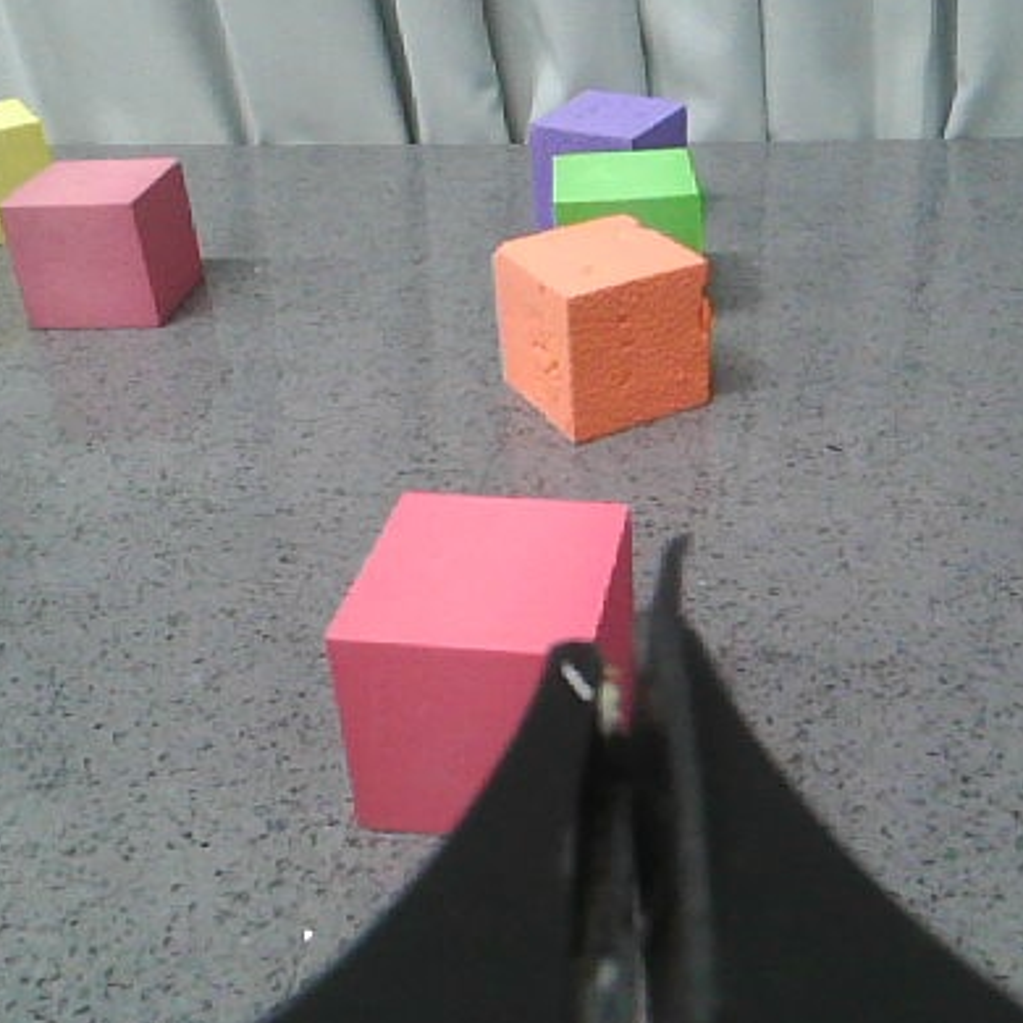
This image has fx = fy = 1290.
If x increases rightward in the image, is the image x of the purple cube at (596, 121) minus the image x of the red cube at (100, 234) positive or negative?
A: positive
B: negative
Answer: A
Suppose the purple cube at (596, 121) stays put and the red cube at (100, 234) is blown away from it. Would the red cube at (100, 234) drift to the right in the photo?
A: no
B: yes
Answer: A
